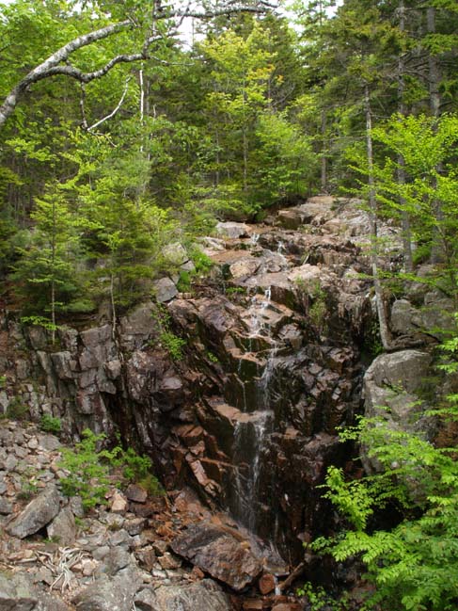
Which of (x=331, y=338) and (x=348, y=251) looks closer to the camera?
(x=331, y=338)

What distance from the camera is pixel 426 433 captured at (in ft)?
28.1

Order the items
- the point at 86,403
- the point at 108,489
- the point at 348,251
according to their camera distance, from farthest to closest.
the point at 348,251 > the point at 86,403 > the point at 108,489

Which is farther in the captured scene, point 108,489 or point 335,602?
point 108,489

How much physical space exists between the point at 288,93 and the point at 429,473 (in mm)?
24739

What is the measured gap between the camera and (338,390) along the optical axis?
11.3 m

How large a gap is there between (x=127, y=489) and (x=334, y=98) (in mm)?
13728

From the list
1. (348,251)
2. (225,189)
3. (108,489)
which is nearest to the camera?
(108,489)

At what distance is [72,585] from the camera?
24.5 feet

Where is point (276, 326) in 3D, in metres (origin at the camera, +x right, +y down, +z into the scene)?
(1.57, 0.68, 12.86)

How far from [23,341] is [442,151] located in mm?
13153

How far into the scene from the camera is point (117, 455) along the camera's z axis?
12.7 meters

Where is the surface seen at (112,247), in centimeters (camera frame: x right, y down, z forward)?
(-391, -196, 1322)

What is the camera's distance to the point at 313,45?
24.5 metres

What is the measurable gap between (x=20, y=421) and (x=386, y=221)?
51.0 ft

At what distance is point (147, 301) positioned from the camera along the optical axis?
14398 mm

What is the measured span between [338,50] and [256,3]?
25.8 feet

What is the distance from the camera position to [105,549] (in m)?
8.59

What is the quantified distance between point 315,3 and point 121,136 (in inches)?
1116

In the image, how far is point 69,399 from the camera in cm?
1294

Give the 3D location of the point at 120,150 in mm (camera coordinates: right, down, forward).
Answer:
(-1723, -2472, 6277)

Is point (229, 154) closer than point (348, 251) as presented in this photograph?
No

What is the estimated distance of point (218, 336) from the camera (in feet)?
42.2
